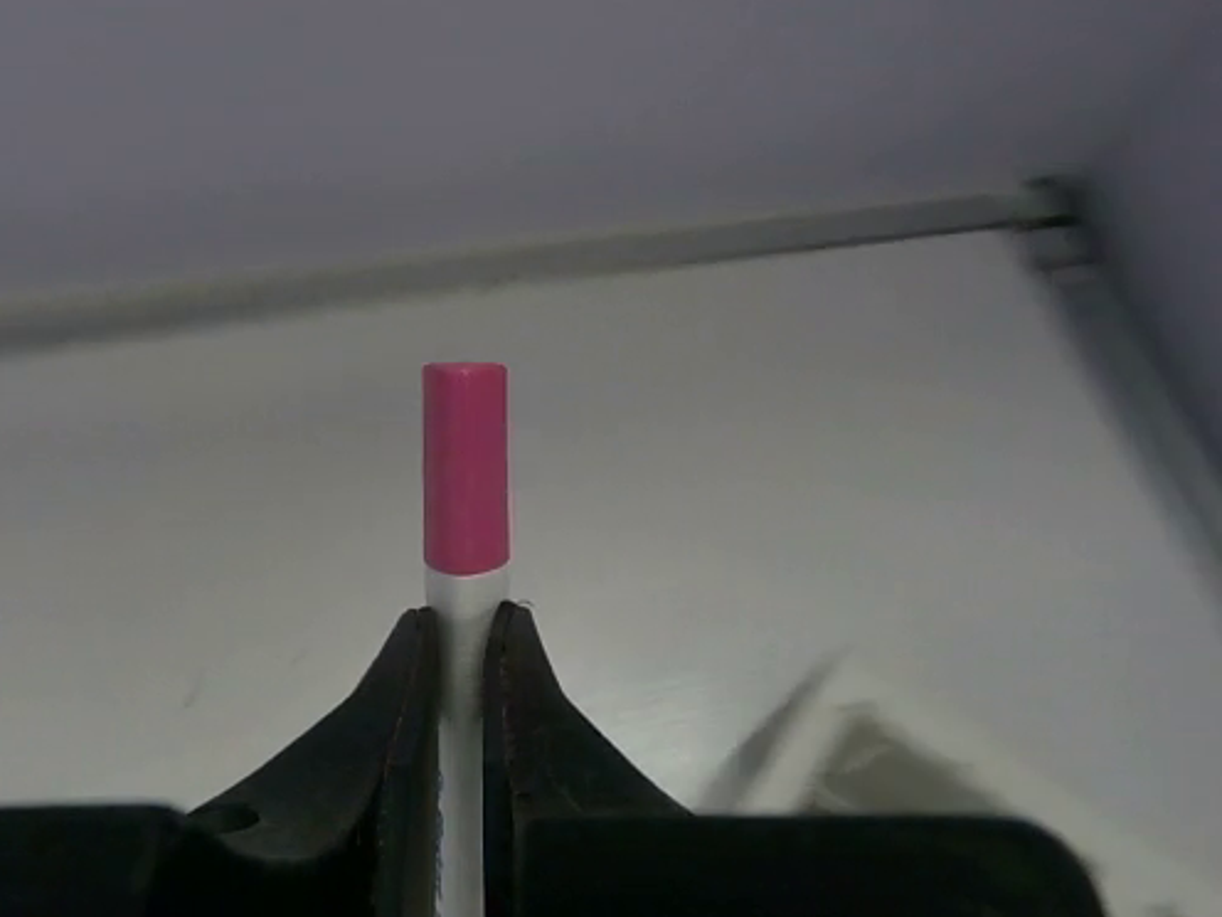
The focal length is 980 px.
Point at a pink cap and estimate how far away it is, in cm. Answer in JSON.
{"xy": [464, 494], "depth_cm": 12.8}
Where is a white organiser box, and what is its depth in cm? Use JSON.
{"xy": [853, 745], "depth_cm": 27.8}
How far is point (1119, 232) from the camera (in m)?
0.54
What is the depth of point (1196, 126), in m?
0.49
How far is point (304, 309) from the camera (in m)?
0.51
